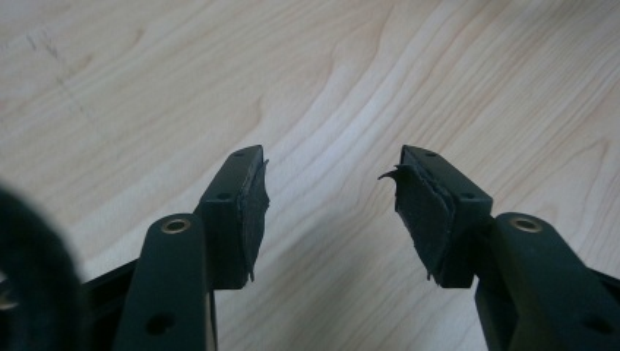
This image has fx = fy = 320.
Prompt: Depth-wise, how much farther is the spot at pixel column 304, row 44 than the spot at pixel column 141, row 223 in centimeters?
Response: 5.4

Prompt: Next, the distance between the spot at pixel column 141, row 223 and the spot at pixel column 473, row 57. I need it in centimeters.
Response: 19.0

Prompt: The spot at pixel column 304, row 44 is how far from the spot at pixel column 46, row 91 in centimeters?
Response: 14.5

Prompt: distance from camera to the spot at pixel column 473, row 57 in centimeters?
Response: 17.8

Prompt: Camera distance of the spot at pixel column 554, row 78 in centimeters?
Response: 16.9

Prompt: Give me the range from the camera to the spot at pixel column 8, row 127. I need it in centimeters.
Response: 15.9

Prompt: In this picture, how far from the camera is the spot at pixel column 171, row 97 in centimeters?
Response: 16.8

